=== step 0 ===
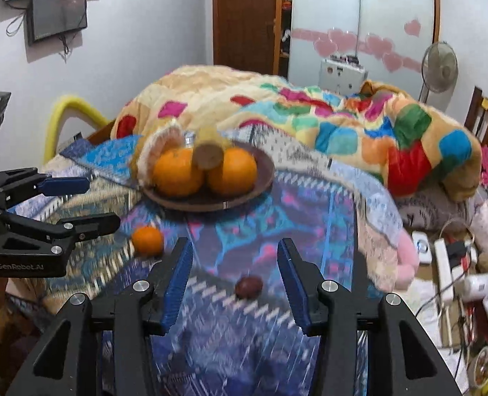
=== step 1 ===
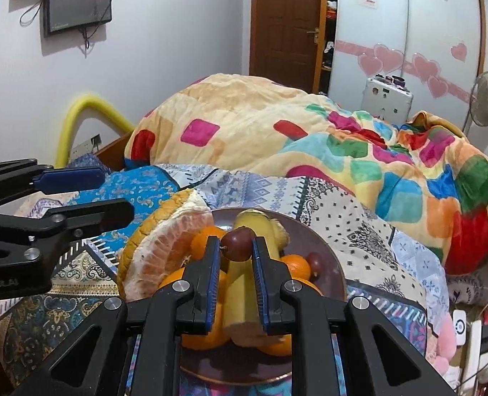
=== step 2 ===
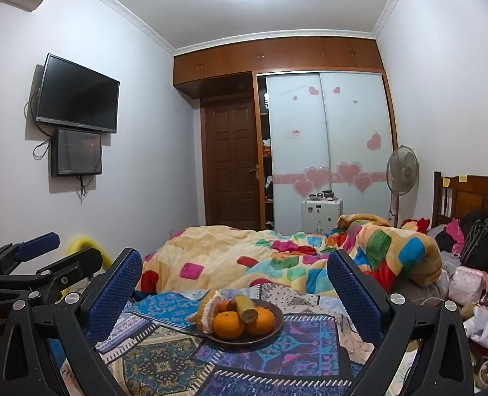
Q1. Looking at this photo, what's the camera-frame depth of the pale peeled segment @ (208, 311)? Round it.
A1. Maybe 42 cm.

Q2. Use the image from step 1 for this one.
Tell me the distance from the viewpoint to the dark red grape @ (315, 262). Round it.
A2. The camera is 21 cm from the dark red grape @ (315, 262).

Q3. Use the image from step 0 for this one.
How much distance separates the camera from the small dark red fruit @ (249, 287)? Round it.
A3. Roughly 18 cm from the viewpoint.

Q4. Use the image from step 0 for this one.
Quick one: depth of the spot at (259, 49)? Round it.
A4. It's about 219 cm away.

